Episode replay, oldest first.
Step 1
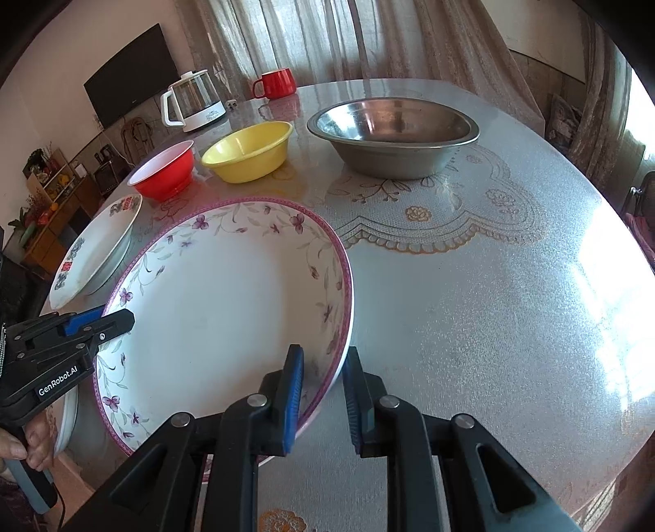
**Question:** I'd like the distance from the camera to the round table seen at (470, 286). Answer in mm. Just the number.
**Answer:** 144

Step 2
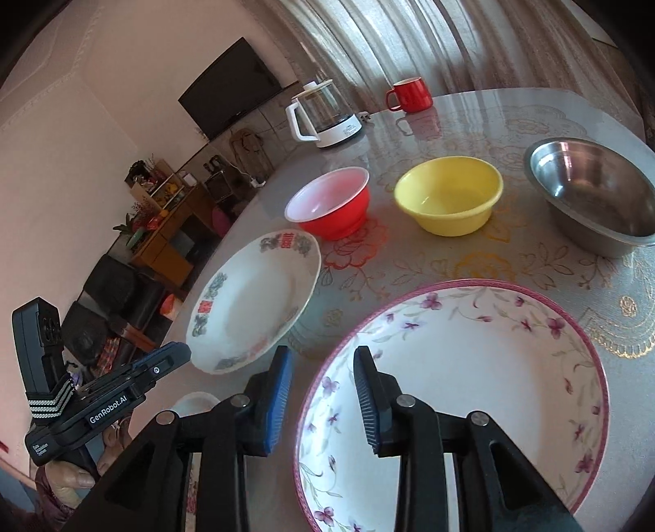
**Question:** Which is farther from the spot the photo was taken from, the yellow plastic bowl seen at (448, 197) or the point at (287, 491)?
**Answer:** yellow plastic bowl seen at (448, 197)

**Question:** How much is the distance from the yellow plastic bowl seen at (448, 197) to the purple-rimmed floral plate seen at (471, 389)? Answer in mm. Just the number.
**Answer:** 213

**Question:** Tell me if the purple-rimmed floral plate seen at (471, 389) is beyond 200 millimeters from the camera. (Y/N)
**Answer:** N

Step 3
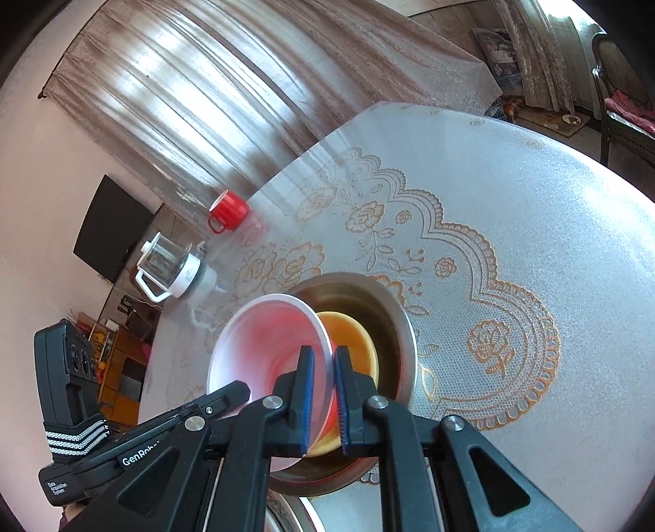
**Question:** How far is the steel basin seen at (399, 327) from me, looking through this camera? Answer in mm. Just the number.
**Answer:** 144

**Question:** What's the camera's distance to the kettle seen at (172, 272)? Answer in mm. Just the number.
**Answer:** 610

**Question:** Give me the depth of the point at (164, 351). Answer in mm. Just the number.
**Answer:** 536

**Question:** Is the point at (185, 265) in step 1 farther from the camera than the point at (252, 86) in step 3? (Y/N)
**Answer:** N

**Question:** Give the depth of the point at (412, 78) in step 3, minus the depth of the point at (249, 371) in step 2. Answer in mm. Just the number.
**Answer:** 789

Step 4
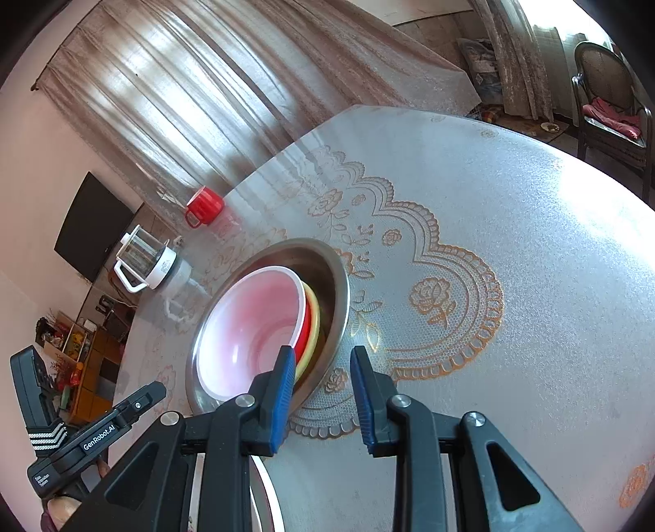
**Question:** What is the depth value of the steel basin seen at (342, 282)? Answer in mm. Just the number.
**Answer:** 162

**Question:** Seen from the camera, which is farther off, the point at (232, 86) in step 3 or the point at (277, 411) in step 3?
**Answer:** point at (232, 86) in step 3

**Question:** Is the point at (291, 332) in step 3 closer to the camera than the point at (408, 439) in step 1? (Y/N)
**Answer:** N

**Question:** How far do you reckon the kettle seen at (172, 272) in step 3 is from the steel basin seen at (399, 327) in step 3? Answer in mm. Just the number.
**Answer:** 657

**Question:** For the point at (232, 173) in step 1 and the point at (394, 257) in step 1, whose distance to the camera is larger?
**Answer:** point at (232, 173) in step 1

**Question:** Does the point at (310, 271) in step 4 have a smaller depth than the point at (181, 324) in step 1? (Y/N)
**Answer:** N

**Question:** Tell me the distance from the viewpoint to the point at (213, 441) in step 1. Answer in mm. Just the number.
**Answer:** 62

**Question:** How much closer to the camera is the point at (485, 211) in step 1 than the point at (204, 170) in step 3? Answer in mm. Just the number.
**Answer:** 1347

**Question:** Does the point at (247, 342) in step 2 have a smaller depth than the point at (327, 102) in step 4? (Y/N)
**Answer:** Y

